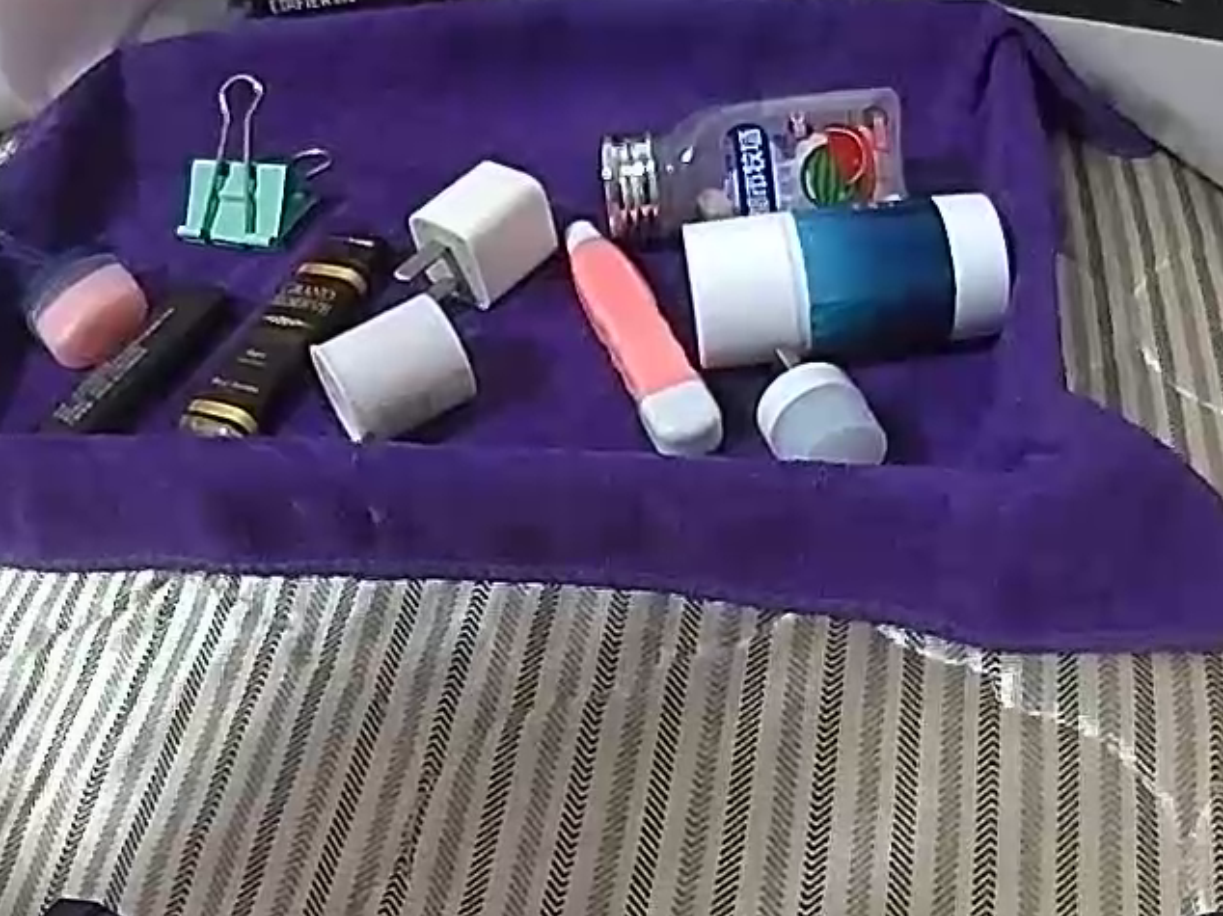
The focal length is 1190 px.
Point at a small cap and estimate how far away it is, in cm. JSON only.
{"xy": [396, 371], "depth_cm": 27.2}
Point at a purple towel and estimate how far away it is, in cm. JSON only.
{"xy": [1017, 519], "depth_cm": 21.5}
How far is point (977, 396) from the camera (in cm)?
27.5
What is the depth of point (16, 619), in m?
0.277
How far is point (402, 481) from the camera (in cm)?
24.1
